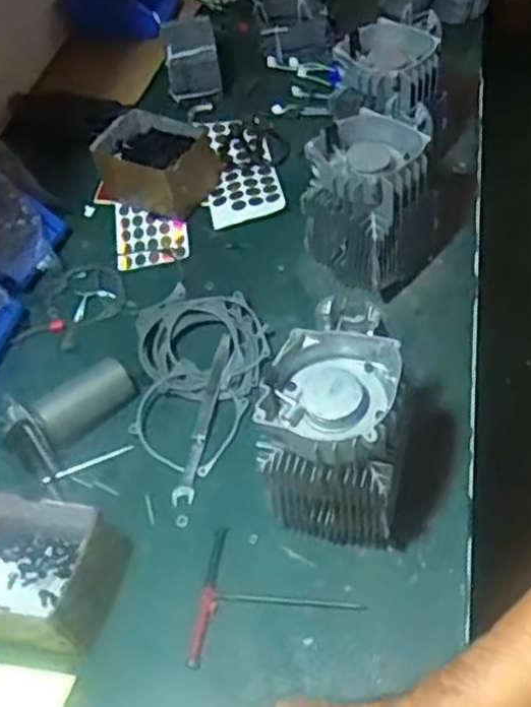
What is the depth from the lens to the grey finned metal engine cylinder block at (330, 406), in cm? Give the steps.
Edge pixels: (346, 297), (310, 534)
Physical span parallel to the image plane ≈ 23.1 cm
Apparent span = √((346 - 310)² + (534 - 297)²) = 240 px
Focal length ≈ 750 px
Distance from the camera = focal length · physical span / apparent span = 750 · 23.1 / 240 = 72.2 cm
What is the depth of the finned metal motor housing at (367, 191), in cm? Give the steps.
Edge pixels: (373, 110), (373, 295)
Physical span parallel to the image plane ≈ 22.8 cm
Apparent span = 295 - 110 = 185 px
Distance from the camera = focal length · physical span / apparent span = 750 · 22.8 / 185 = 92.4 cm
